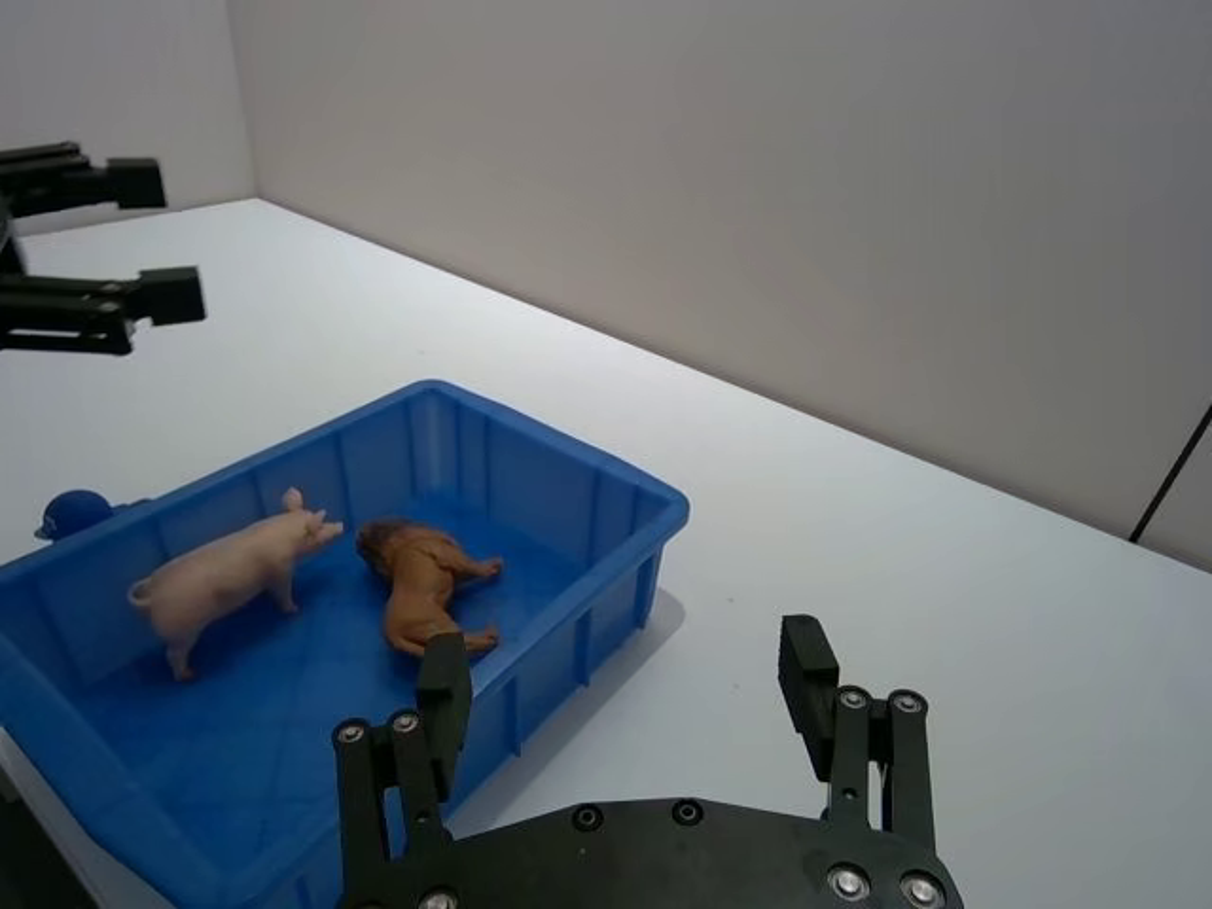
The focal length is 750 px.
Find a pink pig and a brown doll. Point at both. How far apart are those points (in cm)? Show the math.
Pink pig: pixel (218, 569), depth: about 31.9 cm
Brown doll: pixel (425, 576), depth: about 35.1 cm
Difference in the image plane: about 8.2 cm
Depth difference = 35.1 - 31.9 = 3.2 cm
Straight-line distance = sqrt(difference in the image plane^2 + depth difference^2) = sqrt(8.2^2 + 3.2^2) = 8.8 cm
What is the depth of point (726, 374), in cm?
62.0
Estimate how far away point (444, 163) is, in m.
0.715
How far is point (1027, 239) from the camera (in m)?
0.444
